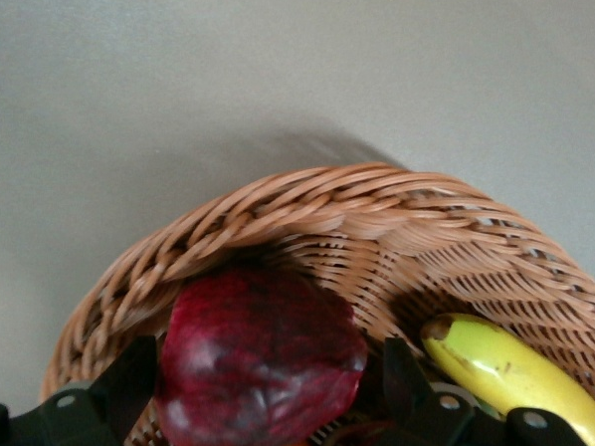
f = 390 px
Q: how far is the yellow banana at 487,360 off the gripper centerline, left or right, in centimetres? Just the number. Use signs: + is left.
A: -10.0
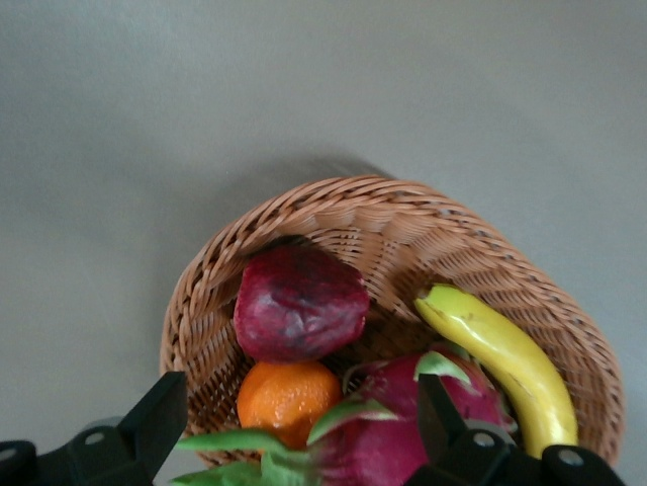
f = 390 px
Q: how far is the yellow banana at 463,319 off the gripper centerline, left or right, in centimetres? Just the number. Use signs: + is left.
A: -10.3
